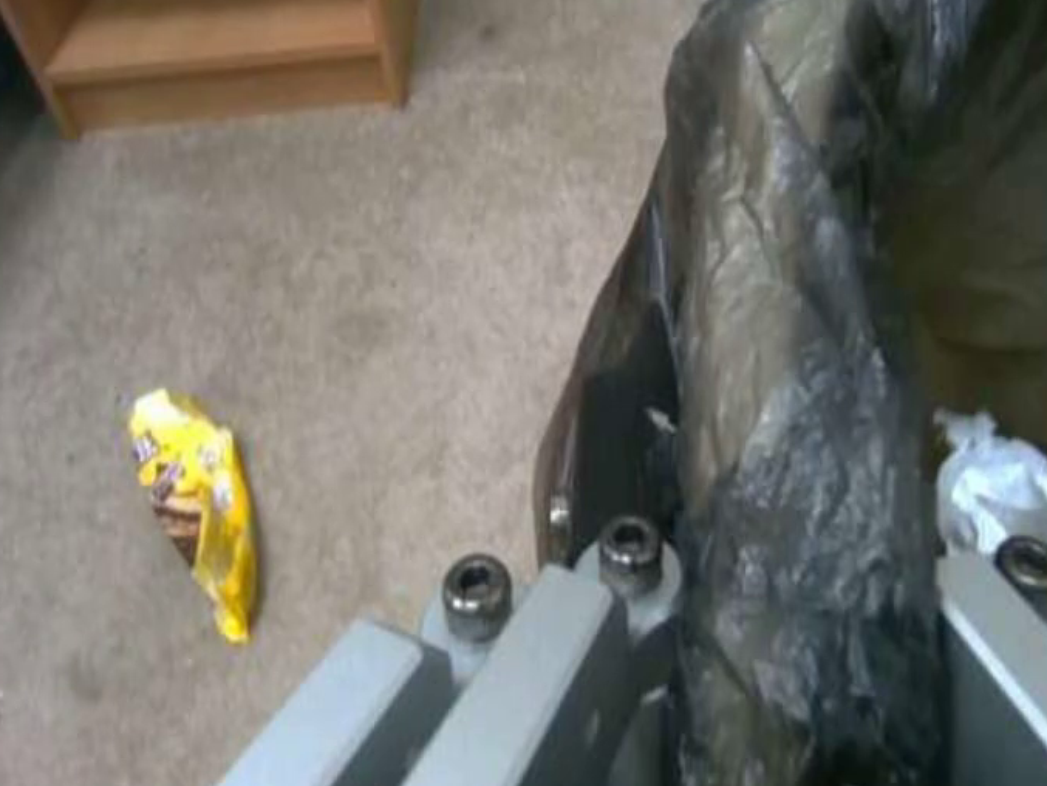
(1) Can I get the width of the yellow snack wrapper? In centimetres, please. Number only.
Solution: 7.2
